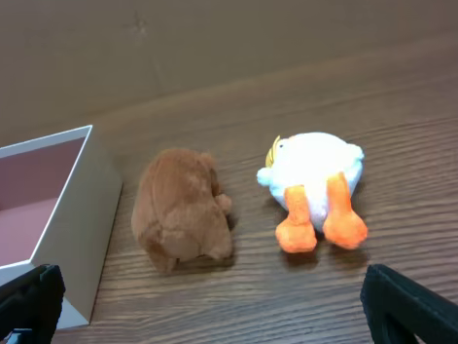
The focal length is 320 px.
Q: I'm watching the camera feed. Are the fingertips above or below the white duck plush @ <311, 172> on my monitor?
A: Below.
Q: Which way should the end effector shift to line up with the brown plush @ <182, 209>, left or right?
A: left
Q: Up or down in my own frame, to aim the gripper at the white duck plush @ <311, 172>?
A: down
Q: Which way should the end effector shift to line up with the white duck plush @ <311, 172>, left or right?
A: right
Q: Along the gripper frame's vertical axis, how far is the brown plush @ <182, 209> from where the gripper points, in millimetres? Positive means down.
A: 66
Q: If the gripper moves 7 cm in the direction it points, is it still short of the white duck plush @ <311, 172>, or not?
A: Yes.
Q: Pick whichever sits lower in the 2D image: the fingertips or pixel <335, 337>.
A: Pixel <335, 337>.
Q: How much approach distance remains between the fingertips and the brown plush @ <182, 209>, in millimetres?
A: 148
